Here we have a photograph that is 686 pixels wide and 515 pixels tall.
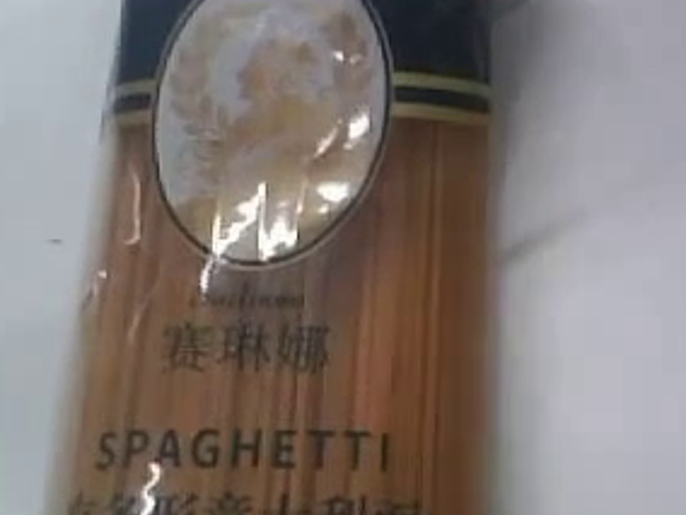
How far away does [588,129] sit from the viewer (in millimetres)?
268

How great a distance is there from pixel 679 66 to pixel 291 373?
115 mm

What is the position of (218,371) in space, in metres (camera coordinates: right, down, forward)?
(-0.024, 0.022, 0.237)

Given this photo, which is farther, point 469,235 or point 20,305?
point 20,305

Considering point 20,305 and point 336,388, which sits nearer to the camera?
point 336,388

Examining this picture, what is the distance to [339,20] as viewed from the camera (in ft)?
0.855

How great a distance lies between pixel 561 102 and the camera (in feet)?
0.893

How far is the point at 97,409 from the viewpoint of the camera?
24.4 cm

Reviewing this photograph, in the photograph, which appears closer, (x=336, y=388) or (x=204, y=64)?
(x=336, y=388)

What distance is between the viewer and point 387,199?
9.66 inches

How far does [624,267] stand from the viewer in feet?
0.831

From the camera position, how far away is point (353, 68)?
0.837 ft

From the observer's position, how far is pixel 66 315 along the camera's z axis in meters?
0.282

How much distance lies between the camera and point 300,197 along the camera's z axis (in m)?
0.246

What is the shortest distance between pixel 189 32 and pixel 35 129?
0.058 m

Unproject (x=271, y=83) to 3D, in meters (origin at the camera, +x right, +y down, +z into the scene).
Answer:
(-0.015, -0.037, 0.257)

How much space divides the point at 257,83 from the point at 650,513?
0.398 feet

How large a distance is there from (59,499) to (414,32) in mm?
122

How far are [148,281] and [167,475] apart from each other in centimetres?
4.1

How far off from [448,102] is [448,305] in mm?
45

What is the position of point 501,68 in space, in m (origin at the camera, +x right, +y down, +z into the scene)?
(0.037, -0.044, 0.279)
